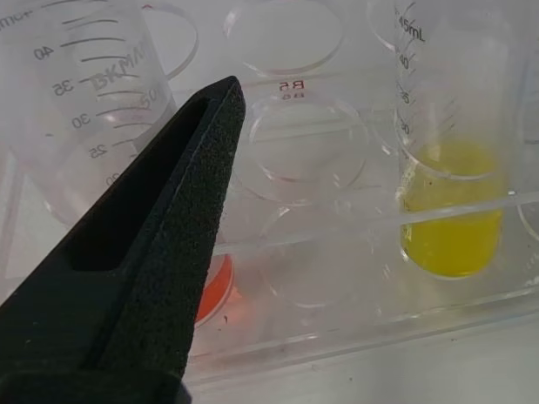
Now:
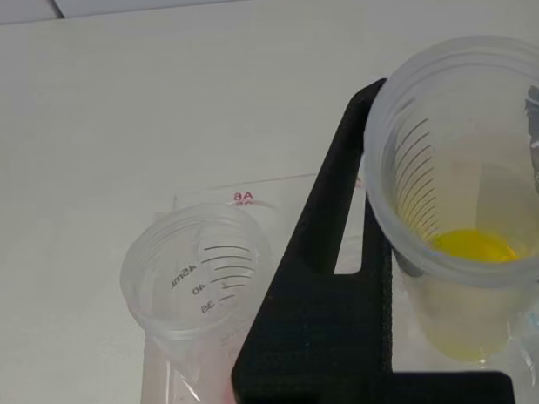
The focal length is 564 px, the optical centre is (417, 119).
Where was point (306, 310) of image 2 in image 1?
on the gripper
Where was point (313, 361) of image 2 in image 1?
on the gripper
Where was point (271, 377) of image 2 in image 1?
on the gripper
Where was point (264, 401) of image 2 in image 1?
on the gripper
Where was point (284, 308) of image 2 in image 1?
on the gripper
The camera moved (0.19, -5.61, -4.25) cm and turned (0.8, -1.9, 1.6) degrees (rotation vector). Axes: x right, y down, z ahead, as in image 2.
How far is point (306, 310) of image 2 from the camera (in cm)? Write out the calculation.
In image 1: it moves with the camera, so can't triangulate
Depth by eye ≈ 7.3 cm
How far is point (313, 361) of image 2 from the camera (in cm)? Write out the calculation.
In image 1: it moves with the camera, so can't triangulate
Depth by eye ≈ 6.6 cm
